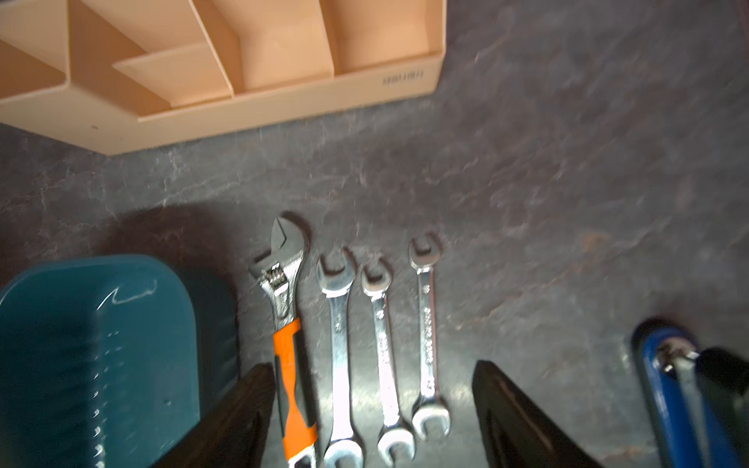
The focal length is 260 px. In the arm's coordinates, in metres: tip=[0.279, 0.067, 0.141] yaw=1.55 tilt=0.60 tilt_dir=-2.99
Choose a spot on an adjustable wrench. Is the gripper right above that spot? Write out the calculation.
Adjustable wrench: pixel (287, 344)
Going straight down, the gripper lands at: (390, 314)
Offset right in the image ~ -0.085 m
Offset up in the image ~ -0.023 m
Image right, in the arm's axes = (cos(yaw), sin(yaw)) = (cos(1.55), sin(1.55)) = (0.021, 1.000)
Image up, in the arm's axes = (-sin(yaw), cos(yaw)) = (-1.000, 0.021)
Move = offset right * image right + offset up * image up = -0.085 * (0.021, 1.000) + (-0.023) * (-1.000, 0.021) = (0.021, -0.085) m
Goal = tip + move = (0.279, 0.067) + (0.021, -0.085) = (0.300, -0.018) m
Length of the move = sqrt(0.021**2 + (-0.085)**2) = 0.088 m
Lined up (within 0.02 m)? 0.088 >= 0.02, so no
